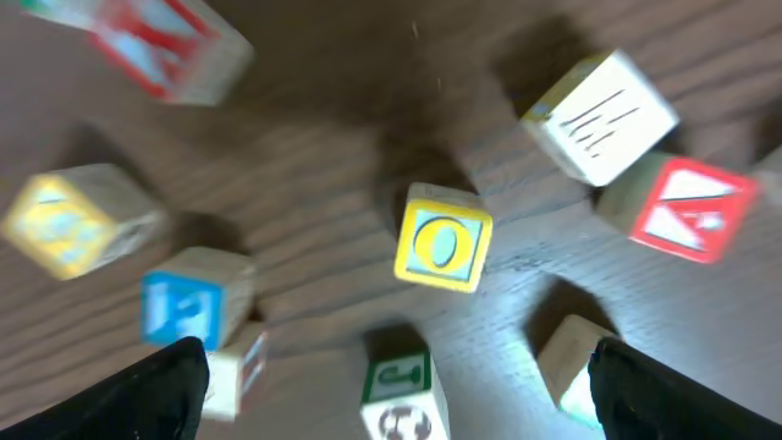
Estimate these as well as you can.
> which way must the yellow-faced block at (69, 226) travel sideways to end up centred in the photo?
right
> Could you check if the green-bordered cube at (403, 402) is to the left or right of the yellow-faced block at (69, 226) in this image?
right
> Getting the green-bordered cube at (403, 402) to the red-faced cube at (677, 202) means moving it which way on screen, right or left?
right
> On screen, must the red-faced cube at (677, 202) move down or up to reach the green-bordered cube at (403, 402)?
down
